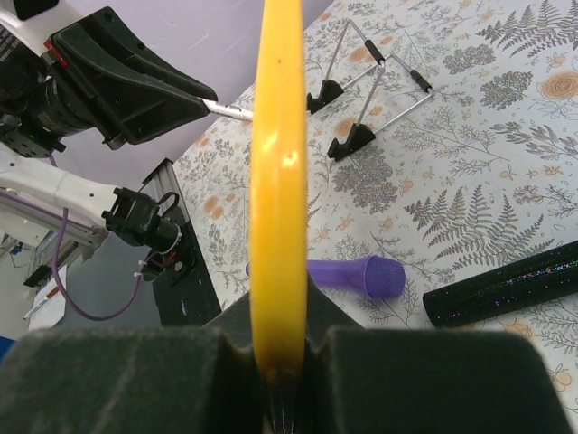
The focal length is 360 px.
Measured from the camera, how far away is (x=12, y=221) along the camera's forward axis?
1031 millimetres

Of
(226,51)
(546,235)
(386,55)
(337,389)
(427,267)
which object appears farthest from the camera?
(226,51)

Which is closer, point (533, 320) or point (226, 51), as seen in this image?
point (533, 320)

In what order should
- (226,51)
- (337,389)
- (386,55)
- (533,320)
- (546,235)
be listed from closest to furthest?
(337,389) < (533,320) < (546,235) < (386,55) < (226,51)

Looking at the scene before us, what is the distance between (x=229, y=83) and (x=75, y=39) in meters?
0.648

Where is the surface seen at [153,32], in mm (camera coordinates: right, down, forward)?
(-293, -406, 756)

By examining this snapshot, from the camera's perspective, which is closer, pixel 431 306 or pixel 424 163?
pixel 431 306

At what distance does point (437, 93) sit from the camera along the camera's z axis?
1.660ft

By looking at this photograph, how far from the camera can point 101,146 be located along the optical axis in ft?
2.785

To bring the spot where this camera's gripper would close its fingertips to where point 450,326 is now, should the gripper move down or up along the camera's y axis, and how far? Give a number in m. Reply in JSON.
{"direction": "down", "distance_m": 0.080}

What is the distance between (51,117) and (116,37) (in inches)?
4.54

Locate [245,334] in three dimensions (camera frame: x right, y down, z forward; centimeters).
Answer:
(-0.9, 2.4, 7.5)

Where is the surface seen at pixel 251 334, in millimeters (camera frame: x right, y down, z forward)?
(-8, 24, 74)

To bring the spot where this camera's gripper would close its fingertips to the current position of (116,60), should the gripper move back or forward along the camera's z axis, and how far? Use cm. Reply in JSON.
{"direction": "forward", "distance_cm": 13.3}

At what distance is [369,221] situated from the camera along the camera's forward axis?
0.467 meters

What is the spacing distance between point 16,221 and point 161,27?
73.1 centimetres

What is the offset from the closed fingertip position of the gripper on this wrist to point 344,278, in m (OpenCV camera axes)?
(0.064, 0.046, 0.253)

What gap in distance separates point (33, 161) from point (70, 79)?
0.356 metres

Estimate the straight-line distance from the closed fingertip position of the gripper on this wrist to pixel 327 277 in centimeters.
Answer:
27.9

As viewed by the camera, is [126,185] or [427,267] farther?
[126,185]

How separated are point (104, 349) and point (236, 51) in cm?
91.9

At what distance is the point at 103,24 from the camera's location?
0.939 ft

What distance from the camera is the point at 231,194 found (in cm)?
68.2

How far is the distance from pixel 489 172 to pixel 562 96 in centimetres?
11.6

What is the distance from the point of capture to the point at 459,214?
1.310 feet

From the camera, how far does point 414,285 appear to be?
0.390 metres

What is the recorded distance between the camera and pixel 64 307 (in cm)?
86.5
